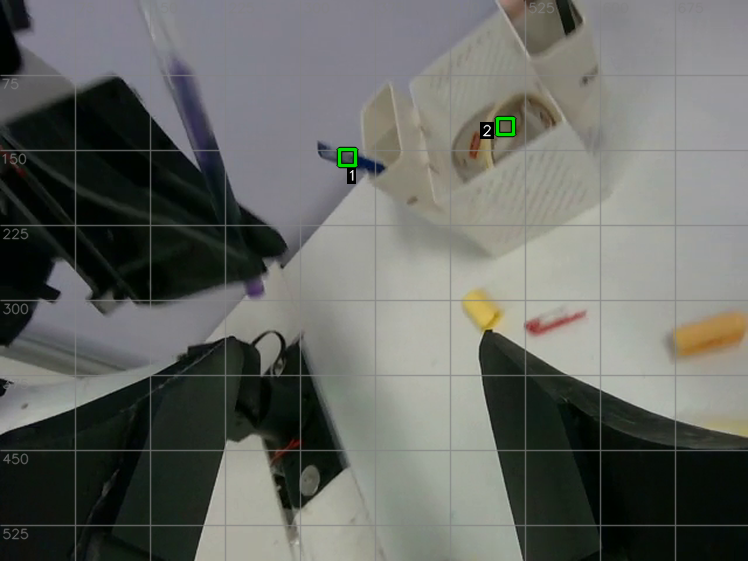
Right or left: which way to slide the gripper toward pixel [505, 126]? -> Right.
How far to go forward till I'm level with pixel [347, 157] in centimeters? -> 27.3 cm.
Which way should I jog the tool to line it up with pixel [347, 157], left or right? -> Left.
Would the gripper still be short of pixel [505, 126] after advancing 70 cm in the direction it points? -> No.
